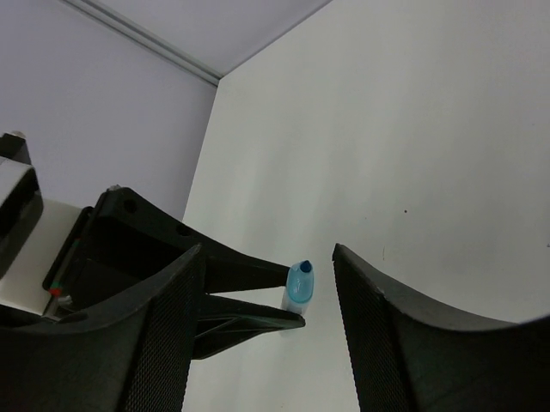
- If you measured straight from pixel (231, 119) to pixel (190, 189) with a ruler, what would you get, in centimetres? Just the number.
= 22
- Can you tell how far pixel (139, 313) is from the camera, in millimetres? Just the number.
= 78
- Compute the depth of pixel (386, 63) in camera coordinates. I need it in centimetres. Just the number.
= 40
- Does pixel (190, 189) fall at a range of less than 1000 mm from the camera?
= Yep
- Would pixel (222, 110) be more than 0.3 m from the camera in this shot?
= Yep
